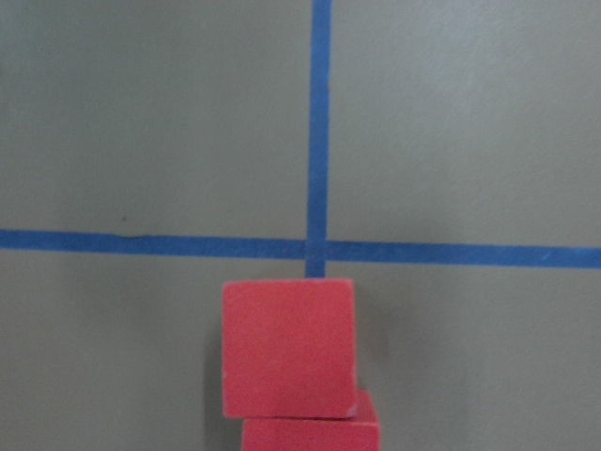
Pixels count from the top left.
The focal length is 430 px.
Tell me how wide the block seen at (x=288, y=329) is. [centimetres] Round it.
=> 5 centimetres.
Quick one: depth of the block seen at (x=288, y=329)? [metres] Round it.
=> 0.16 metres.
